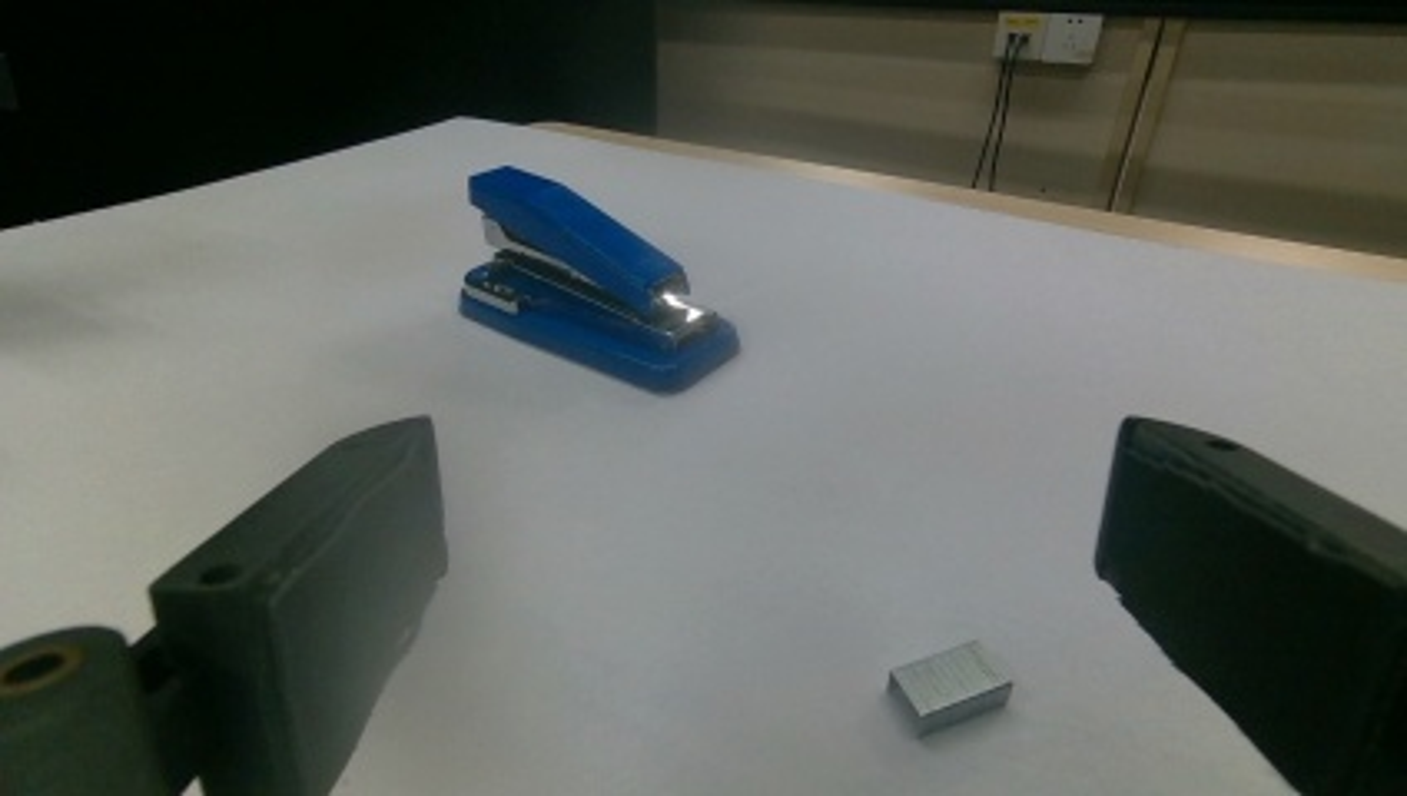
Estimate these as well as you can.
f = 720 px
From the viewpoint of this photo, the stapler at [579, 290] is 29.9 centimetres away.
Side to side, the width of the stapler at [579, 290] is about 5.6 centimetres.
